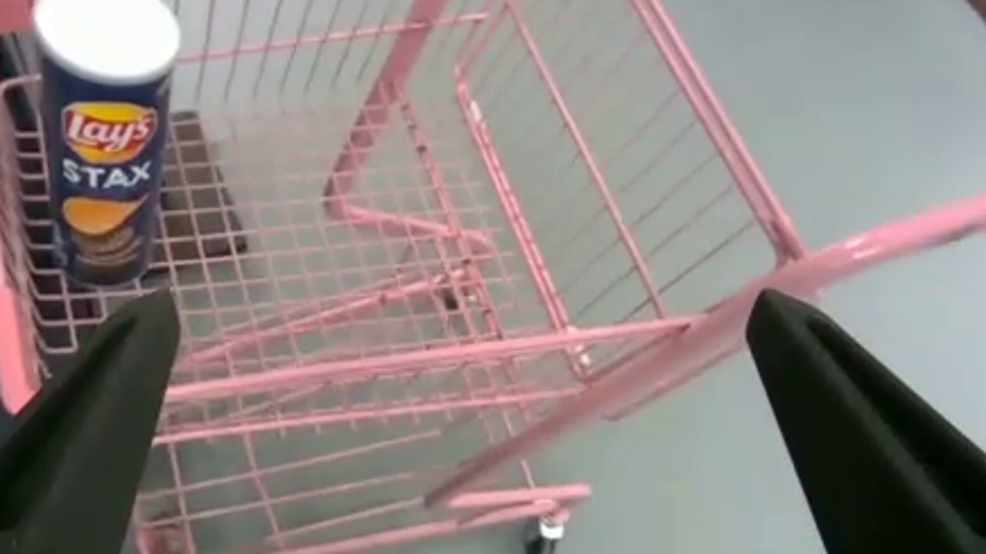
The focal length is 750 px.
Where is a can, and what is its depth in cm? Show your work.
Location: (105, 26)
Endpoints: (44, 135), (166, 125)
Size in pixels = √((166 - 44)² + (135 - 125)²) = 122 px
Actual size ≈ 6.5 cm
Distance = focal length · actual size / size in pixels = 750 · 6.5 / 122 = 40.0 cm
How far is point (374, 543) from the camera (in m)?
1.063
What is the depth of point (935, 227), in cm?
38.9
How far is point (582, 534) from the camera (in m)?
1.158
